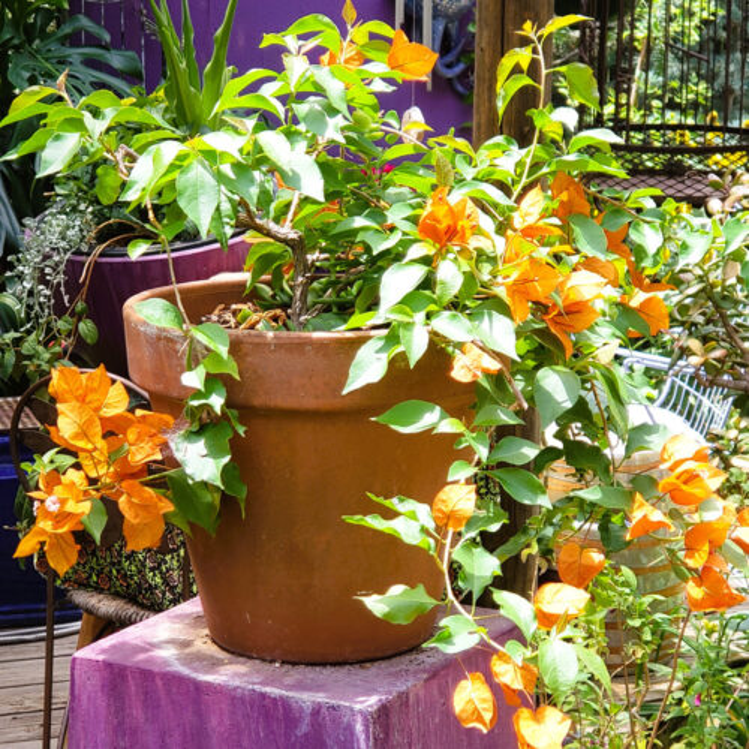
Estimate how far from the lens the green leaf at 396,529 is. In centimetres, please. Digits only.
146
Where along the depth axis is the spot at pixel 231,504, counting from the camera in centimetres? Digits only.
164
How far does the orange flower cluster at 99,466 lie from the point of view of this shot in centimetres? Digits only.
157
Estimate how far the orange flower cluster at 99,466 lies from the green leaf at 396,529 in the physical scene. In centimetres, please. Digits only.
27
